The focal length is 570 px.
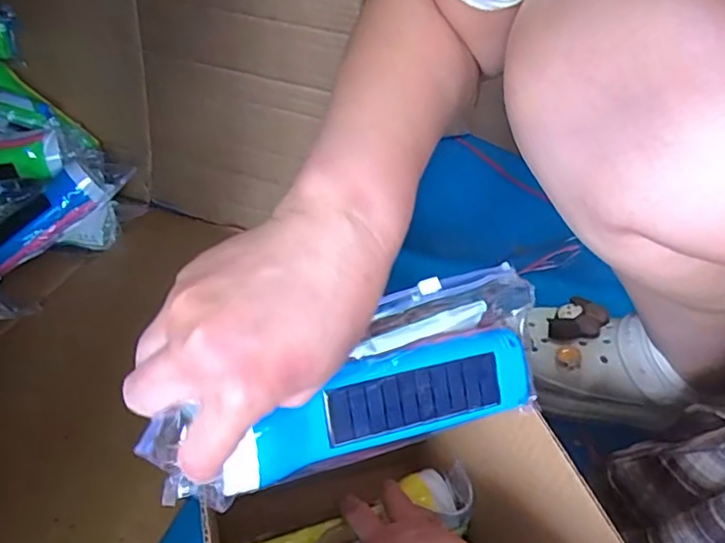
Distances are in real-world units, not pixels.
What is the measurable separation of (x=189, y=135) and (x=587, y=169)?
0.507 m

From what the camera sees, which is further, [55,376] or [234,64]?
[234,64]

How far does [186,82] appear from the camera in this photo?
608mm

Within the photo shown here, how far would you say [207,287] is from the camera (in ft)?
0.707

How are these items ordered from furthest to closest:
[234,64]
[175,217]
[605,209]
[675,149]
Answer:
[175,217], [234,64], [605,209], [675,149]

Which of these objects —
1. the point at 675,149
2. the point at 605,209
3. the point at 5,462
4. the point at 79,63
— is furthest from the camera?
the point at 79,63

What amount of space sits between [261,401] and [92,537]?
302 mm

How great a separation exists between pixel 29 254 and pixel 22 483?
24.3 cm

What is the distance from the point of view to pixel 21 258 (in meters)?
0.570

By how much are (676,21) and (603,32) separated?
0.023 m

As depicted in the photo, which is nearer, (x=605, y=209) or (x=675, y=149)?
(x=675, y=149)

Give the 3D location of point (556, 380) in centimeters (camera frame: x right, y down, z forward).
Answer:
(17.1, 9.6, 52.2)

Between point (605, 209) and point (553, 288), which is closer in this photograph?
point (605, 209)

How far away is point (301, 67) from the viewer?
560mm

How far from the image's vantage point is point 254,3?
532mm

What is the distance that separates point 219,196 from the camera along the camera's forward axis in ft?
2.208

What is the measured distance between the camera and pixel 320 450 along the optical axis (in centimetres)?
27.2

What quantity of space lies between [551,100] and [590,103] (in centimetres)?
1.6

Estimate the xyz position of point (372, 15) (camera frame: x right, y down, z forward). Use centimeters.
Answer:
(0.5, -14.8, 31.9)

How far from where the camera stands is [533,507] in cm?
33.0

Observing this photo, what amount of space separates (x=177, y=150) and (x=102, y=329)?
0.227 m

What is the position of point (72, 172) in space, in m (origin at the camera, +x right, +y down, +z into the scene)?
(-0.310, -0.106, 0.580)

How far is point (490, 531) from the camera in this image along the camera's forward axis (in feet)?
1.237
